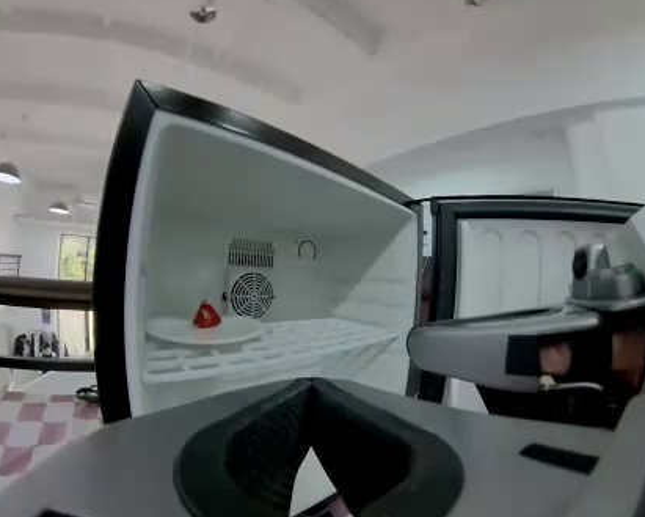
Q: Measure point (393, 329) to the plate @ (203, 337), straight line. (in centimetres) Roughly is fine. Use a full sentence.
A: The distance from point (393, 329) to the plate @ (203, 337) is 30 cm.
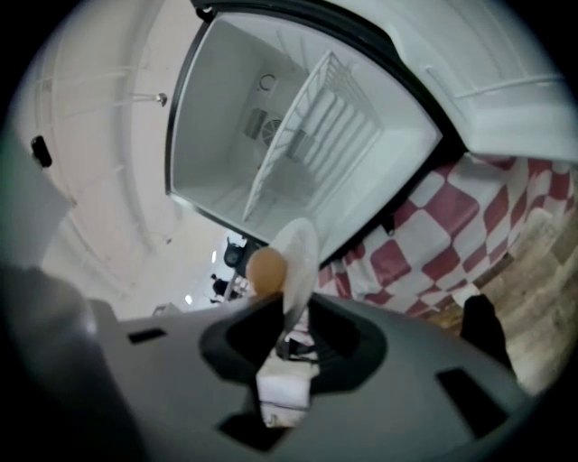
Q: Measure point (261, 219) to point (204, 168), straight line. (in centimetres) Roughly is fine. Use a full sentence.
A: The distance from point (261, 219) to point (204, 168) is 22 cm.
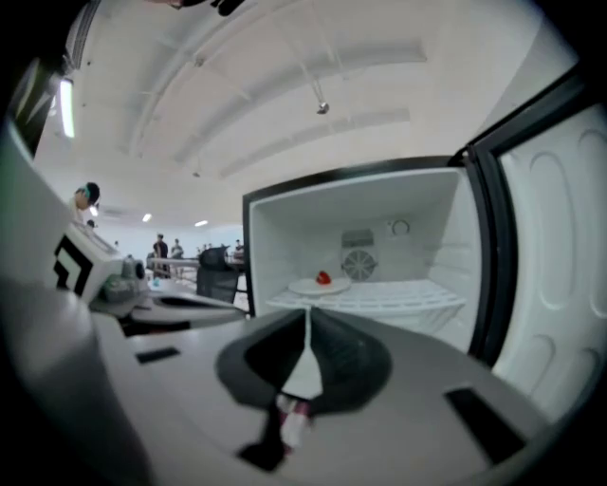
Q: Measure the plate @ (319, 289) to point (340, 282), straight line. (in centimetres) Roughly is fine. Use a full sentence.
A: The distance from the plate @ (319, 289) to point (340, 282) is 7 cm.
